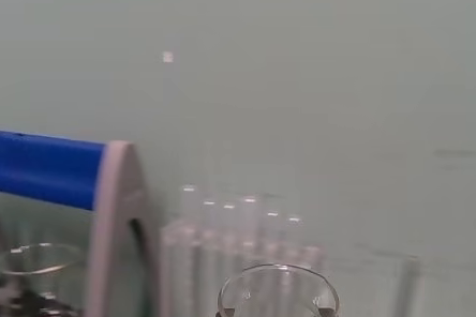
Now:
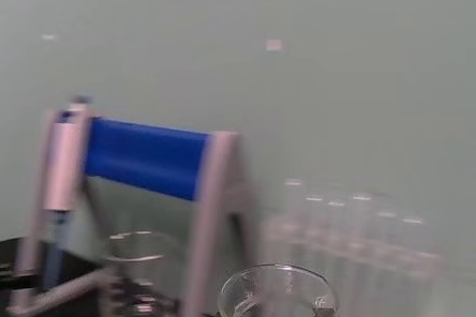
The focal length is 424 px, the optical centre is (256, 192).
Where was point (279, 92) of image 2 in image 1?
[175, 102]
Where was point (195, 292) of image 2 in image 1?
[96, 299]
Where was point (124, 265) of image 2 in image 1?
[25, 278]
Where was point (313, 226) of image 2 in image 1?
[210, 228]
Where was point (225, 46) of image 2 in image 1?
[122, 58]
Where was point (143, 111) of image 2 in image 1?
[41, 122]
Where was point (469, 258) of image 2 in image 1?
[348, 249]
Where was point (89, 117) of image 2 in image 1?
out of view
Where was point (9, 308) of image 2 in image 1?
out of view
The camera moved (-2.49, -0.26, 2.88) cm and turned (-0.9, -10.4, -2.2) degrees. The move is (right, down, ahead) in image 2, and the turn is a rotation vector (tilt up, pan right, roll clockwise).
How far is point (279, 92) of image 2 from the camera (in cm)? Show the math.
In image 1: (175, 102)
Lens distortion: small
Corrected for the turn = (175, 102) rotated by (0.9, 10.4, 2.2) degrees = (256, 95)
Parallax in x = 256 - 279 = -23 px
Pixels from centre = 256 - 256 = 0 px
Depth = (focal length * move right - pixels from centre * move ahead) / parallax = (424 * (-2.49) - 0 * 2.88) / (-23) = (-1055.76 - 0) / (-23) = -1055.76 / (-23) = 45.9 cm
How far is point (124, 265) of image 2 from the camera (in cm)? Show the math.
In image 1: (25, 278)
Lens distortion: small
Corrected for the turn = (25, 278) rotated by (0.9, 10.4, 2.2) degrees = (115, 258)
Parallax in x = 115 - 124 = -9 px, too small to triangulate
Estimated depth ≈ 48.2 cm
